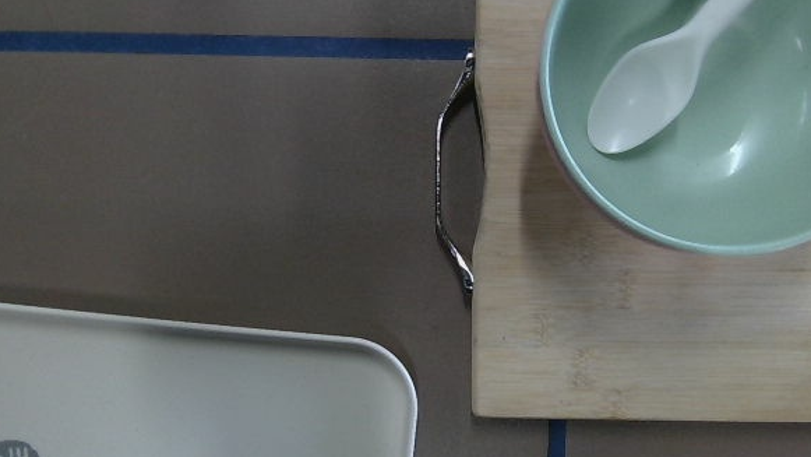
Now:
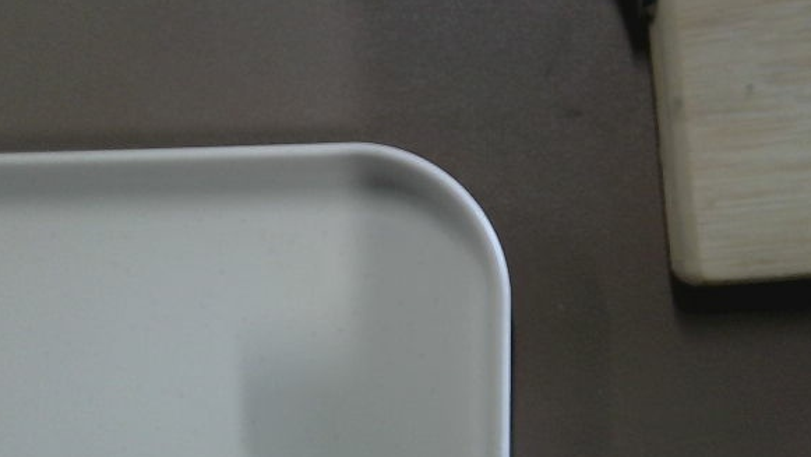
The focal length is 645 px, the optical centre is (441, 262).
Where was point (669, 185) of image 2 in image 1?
[470, 371]
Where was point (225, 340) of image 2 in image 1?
[258, 414]
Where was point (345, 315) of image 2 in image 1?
[319, 409]
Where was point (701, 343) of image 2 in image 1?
[478, 438]
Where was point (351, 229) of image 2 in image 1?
[326, 369]
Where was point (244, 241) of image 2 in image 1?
[274, 368]
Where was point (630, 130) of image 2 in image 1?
[458, 342]
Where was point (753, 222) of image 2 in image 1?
[500, 393]
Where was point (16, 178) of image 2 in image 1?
[159, 323]
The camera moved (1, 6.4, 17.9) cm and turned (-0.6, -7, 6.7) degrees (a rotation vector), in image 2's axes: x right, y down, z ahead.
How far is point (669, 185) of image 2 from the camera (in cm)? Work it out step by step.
Same point in image 1: (470, 371)
Lens distortion: small
With the camera's turn undone = (470, 371) rotated by (0.6, 7, -6.7) degrees = (562, 357)
Parallax in y = 357 − 185 = 172 px
Pixels from centre = 357 − 262 = 95 px
Depth = (focal length × move down − pixels from centre × move ahead) / parallax = (645 × 6.4 − 95 × 17.9) / 172 = (4128 − 1700.5) / 172 = 2427.5 / 172 = 14.1 cm
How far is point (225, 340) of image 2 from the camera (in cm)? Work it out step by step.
Same point in image 1: (258, 414)
Lens distortion: small
With the camera's turn undone = (258, 414) rotated by (0.6, 7, -6.7) degrees = (359, 418)
Parallax in x = 359 − 225 = 134 px
Pixels from centre = 359 − 441 = -82 px
Depth = (focal length × move right − pixels from centre × move ahead) / parallax = (645 × 1 − (-82) × 17.9) / 134 = (645 − (-1467.8)) / 134 = 2112.8 / 134 = 15.8 cm
